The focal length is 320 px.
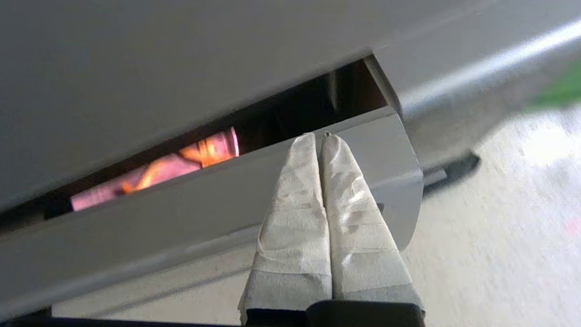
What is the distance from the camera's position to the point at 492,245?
1.186ft

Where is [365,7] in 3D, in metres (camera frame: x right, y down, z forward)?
(0.029, -0.061, 0.126)

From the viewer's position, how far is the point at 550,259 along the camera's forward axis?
1.150ft

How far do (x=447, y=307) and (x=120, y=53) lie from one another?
0.383 metres

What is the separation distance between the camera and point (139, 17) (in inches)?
5.68

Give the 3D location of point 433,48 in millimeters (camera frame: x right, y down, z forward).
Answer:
(52, -42, 117)

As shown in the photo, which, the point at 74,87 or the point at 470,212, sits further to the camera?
the point at 470,212

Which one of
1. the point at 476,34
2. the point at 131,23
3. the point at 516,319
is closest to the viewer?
the point at 476,34

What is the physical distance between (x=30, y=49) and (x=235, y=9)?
0.337ft

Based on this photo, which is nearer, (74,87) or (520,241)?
(74,87)

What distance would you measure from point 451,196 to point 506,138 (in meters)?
0.100

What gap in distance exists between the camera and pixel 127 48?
0.142m

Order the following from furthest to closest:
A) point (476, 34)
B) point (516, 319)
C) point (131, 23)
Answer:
point (516, 319), point (131, 23), point (476, 34)

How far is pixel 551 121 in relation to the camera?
388 mm

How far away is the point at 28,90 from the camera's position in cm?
14.7

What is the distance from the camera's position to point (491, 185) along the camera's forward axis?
1.242 feet

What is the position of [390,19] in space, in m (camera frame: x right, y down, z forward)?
(0.038, -0.055, 0.123)

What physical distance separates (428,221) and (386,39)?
30.7cm

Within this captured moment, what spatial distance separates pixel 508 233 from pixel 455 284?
84mm

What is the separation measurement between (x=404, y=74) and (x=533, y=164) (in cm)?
35.8

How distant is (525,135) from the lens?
388mm

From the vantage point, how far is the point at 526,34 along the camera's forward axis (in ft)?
0.371
